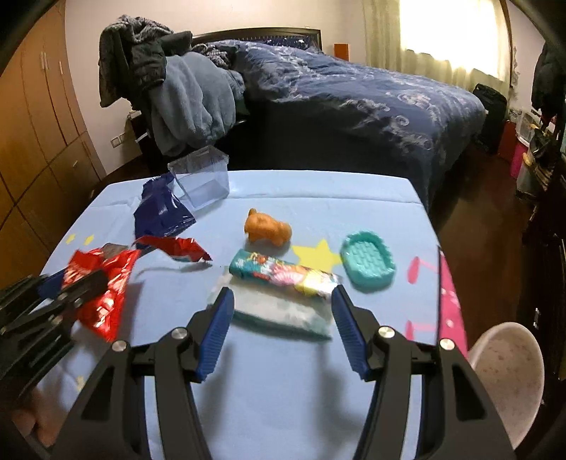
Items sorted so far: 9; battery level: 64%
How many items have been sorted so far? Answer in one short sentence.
So far, 9 items have been sorted.
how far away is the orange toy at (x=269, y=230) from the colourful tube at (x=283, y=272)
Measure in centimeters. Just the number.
5.0
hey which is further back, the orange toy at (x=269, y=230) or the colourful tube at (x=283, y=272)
orange toy
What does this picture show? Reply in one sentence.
Black gripper fingers reach over a light blue table scattered with small items and wrappers, in a bedroom with a blue-covered bed behind.
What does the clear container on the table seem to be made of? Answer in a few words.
Clear plastic
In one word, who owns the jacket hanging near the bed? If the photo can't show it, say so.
Unknown
